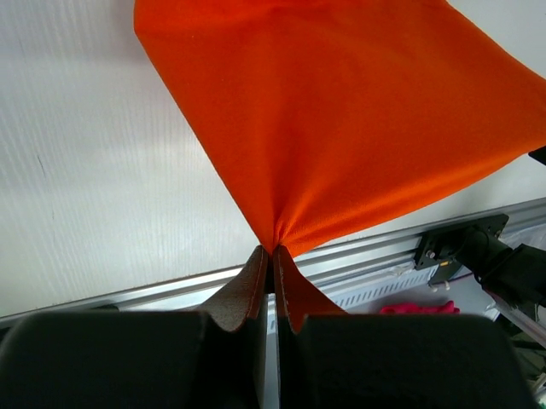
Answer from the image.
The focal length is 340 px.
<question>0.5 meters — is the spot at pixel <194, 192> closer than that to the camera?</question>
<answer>yep</answer>
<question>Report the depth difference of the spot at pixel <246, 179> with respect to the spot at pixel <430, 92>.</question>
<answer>Looks like -0.04 meters.</answer>
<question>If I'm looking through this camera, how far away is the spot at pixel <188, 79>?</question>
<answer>Roughly 0.18 meters.</answer>
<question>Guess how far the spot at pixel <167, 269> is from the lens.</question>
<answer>0.33 meters from the camera.</answer>
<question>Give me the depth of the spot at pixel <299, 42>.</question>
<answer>Roughly 0.20 meters.</answer>
